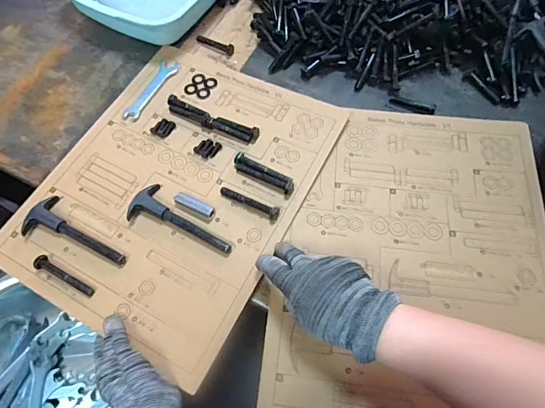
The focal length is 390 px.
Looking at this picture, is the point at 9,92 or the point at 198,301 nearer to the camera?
the point at 198,301

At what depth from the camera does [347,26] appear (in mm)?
562

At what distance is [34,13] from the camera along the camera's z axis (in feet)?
2.068

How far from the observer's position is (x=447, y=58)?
578 mm

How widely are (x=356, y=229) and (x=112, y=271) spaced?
0.922 ft

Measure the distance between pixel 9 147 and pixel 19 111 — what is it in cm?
5.9

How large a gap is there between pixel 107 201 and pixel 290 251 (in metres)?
0.237

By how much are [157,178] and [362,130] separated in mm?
269

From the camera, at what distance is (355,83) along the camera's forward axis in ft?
1.845

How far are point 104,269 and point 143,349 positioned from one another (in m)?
0.102

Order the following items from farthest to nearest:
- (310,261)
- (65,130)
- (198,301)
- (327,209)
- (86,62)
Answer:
(86,62) → (65,130) → (327,209) → (198,301) → (310,261)

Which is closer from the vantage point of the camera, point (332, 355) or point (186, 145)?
point (332, 355)

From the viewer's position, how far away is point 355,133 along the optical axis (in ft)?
1.693

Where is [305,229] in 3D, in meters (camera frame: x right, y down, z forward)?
(0.038, 0.029, 0.458)

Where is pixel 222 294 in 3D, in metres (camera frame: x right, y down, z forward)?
(-0.054, 0.097, 0.419)

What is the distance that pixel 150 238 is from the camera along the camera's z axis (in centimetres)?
45.3

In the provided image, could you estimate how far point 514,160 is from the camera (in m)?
0.498

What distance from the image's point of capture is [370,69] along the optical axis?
0.558 m

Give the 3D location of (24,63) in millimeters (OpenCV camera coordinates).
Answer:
(-378, -213, 581)

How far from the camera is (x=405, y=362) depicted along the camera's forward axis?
31.6 centimetres

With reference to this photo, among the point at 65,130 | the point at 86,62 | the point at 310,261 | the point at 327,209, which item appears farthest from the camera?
the point at 86,62

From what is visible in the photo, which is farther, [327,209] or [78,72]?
[78,72]

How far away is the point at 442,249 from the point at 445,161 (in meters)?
0.118
